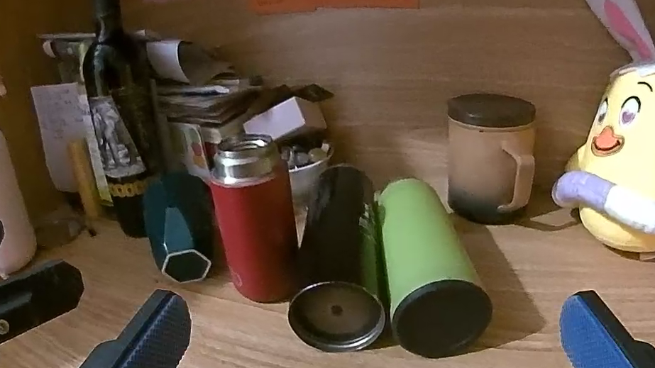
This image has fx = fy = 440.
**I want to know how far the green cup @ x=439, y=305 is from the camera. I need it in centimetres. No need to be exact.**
The depth is 27 cm.

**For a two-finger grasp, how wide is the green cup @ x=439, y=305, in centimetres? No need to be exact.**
6 cm wide.

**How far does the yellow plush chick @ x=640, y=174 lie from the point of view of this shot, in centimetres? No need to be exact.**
The camera is 31 cm from the yellow plush chick @ x=640, y=174.

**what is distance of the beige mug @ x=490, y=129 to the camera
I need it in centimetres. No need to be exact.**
The beige mug @ x=490, y=129 sits about 40 cm away.

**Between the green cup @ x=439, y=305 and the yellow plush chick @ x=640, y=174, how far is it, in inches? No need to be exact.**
They're about 8 in apart.

